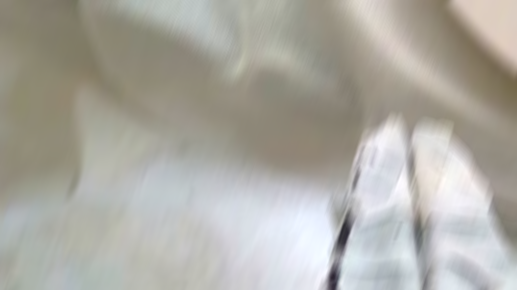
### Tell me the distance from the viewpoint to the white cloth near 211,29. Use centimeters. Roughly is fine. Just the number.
20

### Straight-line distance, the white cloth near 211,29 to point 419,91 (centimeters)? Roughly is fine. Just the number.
7

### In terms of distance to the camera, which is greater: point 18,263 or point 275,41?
point 18,263

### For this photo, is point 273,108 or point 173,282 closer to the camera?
point 273,108

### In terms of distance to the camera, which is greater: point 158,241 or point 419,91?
point 158,241

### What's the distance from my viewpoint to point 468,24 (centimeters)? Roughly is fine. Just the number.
17

